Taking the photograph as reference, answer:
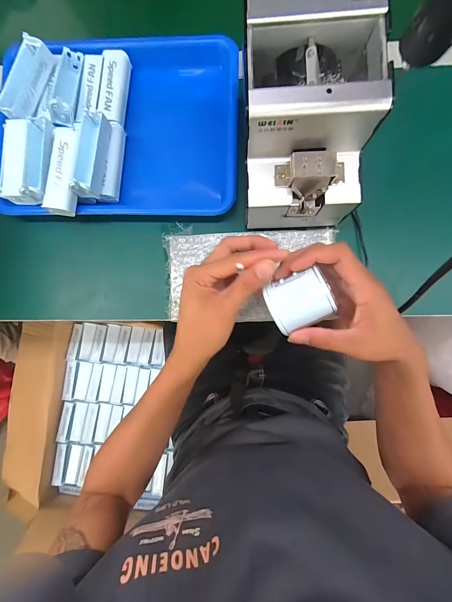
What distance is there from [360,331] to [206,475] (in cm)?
23.3

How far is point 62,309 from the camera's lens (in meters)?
0.385

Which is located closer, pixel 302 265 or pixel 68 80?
pixel 302 265

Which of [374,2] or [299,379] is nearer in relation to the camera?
[374,2]

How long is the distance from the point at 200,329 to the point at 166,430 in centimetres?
15.7

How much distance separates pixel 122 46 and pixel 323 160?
0.348m

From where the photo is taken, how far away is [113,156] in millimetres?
365

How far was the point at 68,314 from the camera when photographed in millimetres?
384

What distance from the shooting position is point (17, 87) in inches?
13.66

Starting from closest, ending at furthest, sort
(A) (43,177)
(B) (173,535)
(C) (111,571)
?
(C) (111,571), (B) (173,535), (A) (43,177)

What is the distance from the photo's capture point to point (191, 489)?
0.940 ft

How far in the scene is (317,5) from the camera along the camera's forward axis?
23.2 centimetres

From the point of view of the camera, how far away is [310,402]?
50.2cm

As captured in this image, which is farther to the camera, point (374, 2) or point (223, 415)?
point (223, 415)

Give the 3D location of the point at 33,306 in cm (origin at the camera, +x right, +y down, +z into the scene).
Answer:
(-27.6, 0.8, 38.7)

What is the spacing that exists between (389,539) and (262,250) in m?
0.278

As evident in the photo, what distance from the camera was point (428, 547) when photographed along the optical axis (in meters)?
0.214

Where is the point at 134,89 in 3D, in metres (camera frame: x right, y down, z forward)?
(-0.133, -0.308, 0.392)

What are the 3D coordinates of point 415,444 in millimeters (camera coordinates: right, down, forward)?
(223, 169, 318)

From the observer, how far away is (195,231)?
0.378 meters

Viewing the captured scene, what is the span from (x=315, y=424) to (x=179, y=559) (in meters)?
0.278

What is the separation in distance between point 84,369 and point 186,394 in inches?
21.57

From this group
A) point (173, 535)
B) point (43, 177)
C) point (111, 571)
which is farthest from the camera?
point (43, 177)
